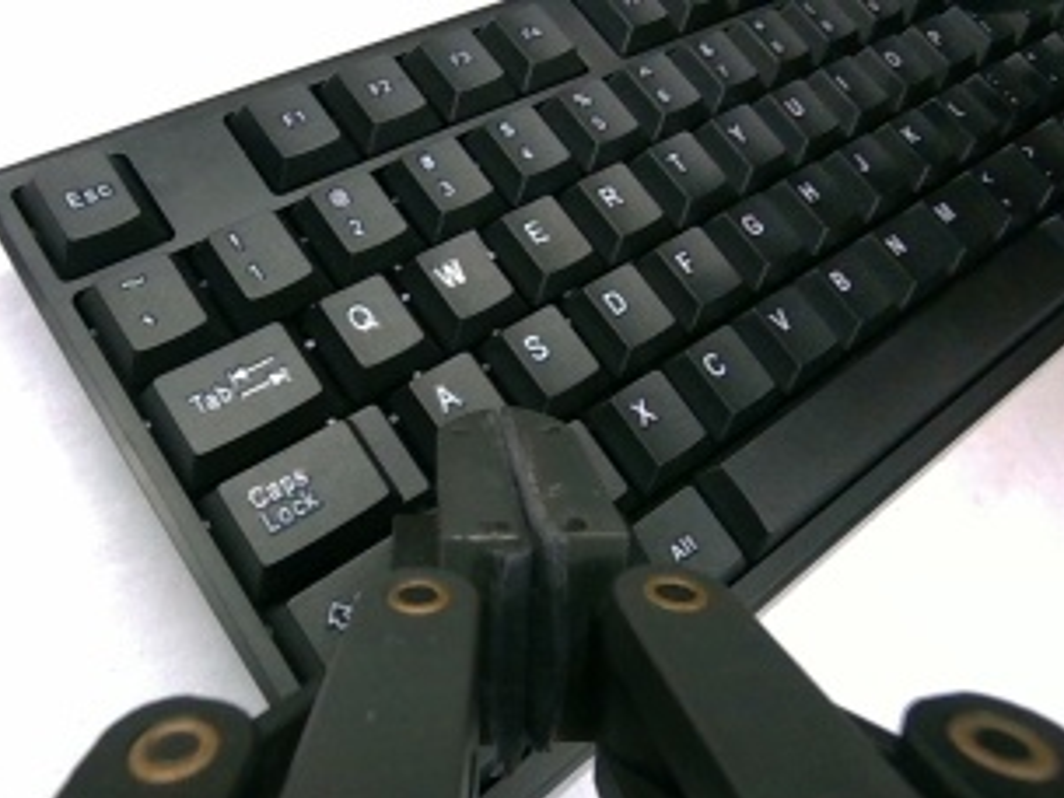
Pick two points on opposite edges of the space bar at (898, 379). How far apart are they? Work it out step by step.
Actual size ≈ 1.6 cm
Edges: (873, 347), (926, 416)
Size in the image = √((926 - 873)² + (416 - 347)²) = 87 px
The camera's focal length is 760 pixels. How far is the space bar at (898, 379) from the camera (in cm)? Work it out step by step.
Depth = focal length · actual size / size in the image = 760 · 1.6 / 87 = 14.0 cm
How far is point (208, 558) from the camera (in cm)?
10.7
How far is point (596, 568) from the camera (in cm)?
7.4
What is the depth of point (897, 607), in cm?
14.4
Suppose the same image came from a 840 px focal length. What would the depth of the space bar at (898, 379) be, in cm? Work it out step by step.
Depth = focal length · actual size / size in the image = 840 · 1.6 / 87 = 15.4 cm
